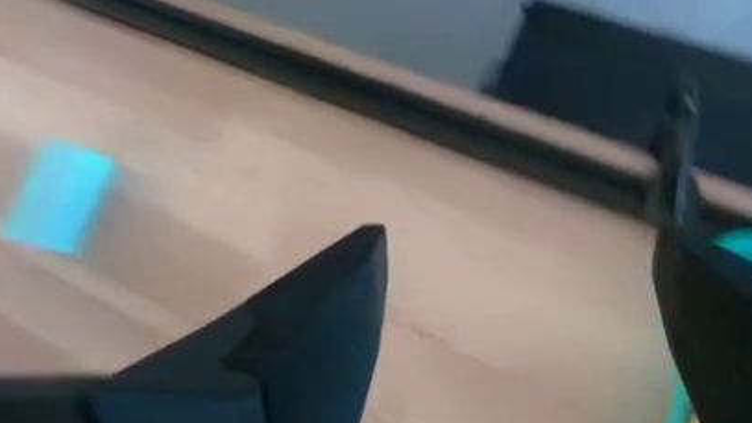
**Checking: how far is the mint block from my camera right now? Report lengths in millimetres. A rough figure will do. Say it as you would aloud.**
three hundred forty-nine millimetres

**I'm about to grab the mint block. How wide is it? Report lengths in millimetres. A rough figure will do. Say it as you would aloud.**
forty-five millimetres

